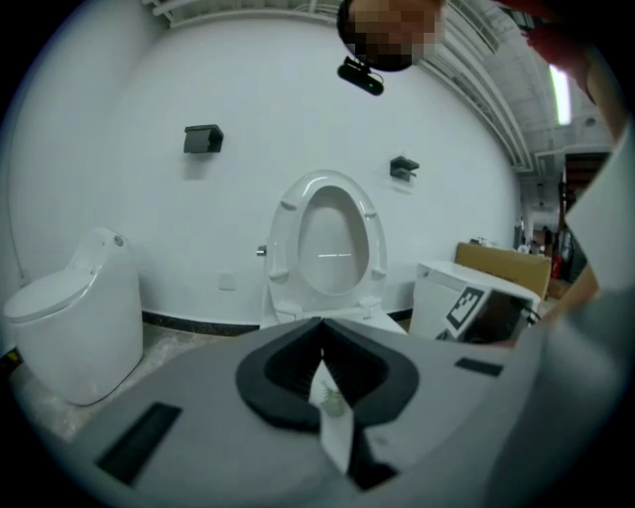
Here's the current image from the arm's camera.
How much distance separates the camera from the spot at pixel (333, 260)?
About 45.6 centimeters
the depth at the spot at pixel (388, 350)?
About 6.1 centimeters
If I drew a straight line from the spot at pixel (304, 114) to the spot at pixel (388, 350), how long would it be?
About 96.3 centimeters
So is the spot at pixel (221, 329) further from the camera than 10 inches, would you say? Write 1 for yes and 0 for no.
1
